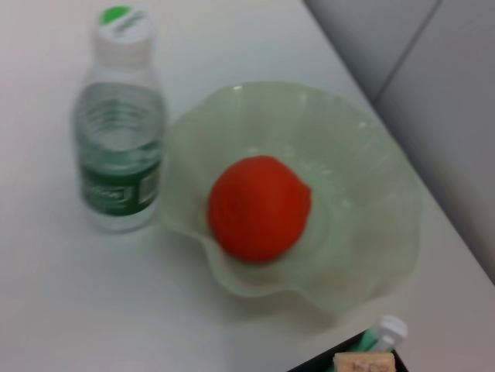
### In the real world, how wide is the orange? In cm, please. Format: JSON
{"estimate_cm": 7.6}

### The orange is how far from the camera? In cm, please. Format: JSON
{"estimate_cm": 34.3}

